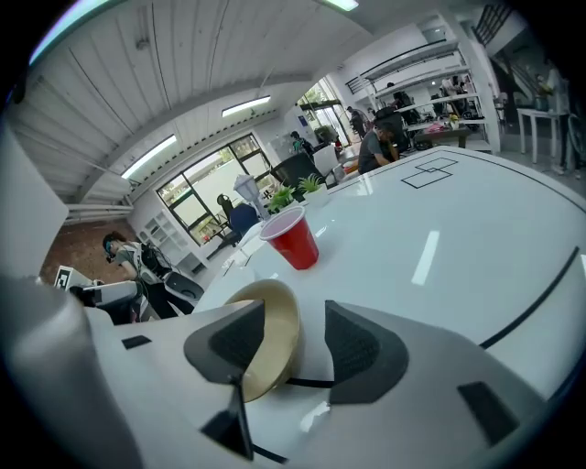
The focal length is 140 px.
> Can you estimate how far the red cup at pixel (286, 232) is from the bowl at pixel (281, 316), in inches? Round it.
It's about 4in.
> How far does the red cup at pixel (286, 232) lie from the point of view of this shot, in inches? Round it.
7in.
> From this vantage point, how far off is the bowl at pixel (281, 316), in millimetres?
Somewhere near 153mm.
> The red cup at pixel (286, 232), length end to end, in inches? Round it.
I'd say 4in.
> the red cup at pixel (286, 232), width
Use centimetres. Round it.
5cm
